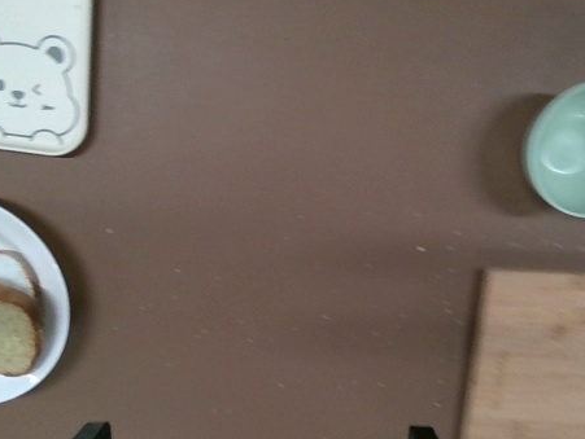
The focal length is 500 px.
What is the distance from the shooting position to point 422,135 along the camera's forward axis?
498 mm

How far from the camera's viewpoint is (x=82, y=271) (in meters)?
0.525

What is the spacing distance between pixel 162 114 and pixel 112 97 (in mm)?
51

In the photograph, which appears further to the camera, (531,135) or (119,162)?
(119,162)

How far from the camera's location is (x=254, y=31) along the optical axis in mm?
486

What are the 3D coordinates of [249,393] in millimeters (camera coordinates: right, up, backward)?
(-47, -192, -542)

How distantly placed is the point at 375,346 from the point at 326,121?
0.241 m

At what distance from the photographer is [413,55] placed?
1.597 ft

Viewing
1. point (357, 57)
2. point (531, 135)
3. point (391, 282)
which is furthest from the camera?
point (391, 282)

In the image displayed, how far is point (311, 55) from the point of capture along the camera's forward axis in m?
0.488

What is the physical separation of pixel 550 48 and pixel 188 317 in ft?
1.469

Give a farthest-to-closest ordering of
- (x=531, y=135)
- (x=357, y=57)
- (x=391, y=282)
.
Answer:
1. (x=391, y=282)
2. (x=357, y=57)
3. (x=531, y=135)

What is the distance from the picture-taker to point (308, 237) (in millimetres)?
515

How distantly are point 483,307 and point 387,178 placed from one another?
0.167m

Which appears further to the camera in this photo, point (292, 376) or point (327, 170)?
point (292, 376)

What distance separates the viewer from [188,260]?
52.1cm

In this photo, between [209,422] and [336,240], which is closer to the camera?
[336,240]

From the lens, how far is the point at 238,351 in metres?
0.535

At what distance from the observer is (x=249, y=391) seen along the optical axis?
1.777 feet

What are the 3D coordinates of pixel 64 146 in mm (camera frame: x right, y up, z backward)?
(-224, 71, -500)

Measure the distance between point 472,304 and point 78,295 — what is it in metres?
0.418

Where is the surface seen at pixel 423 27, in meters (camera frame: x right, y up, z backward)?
(0.123, 0.180, -0.483)

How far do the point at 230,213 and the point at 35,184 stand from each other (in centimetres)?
19.9
